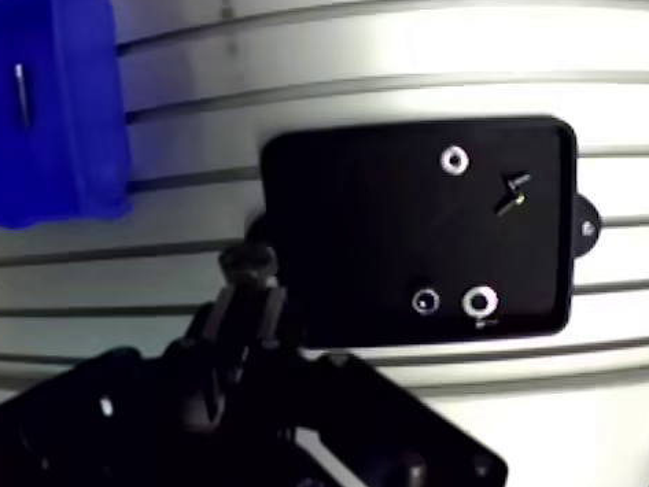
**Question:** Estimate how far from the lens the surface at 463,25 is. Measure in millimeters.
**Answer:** 300

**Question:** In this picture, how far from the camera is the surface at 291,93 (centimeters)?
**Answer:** 33.3

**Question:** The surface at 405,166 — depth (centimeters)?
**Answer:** 33.2

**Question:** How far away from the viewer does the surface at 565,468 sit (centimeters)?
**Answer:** 38.9

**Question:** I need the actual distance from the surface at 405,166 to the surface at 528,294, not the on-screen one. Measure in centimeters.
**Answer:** 12.5

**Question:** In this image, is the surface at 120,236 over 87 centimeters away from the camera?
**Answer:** Nope.

